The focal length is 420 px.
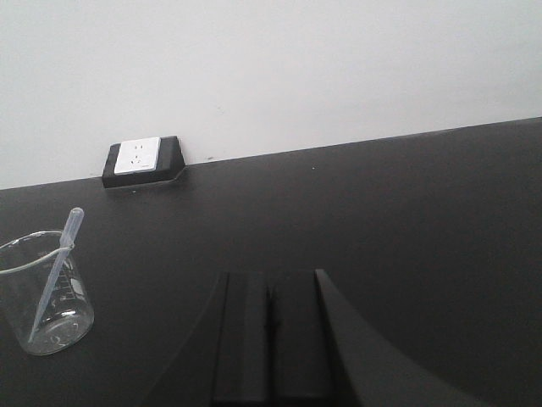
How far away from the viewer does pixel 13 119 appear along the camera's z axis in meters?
0.89

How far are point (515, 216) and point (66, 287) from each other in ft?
1.58

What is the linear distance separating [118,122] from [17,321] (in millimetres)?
571

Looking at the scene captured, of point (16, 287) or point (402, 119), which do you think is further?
point (402, 119)

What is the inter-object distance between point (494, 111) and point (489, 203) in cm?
36.7

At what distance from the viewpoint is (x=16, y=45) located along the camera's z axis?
0.83 meters

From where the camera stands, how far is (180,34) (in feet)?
2.62

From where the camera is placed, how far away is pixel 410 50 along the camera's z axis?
2.528ft

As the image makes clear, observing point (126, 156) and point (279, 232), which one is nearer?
point (279, 232)

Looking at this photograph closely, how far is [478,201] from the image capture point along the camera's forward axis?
1.726 feet

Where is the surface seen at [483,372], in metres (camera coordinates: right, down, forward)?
(0.150, 0.129, 0.294)

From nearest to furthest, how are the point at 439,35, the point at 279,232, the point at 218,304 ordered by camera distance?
the point at 218,304
the point at 279,232
the point at 439,35

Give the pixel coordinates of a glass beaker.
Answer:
[79,292]

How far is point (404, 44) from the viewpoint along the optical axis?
2.518 ft

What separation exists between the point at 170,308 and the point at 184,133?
0.51 m

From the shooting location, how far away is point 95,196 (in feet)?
2.62

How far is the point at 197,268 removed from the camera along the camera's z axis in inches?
19.24

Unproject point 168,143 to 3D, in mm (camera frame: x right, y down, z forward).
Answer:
(-209, -96, 856)
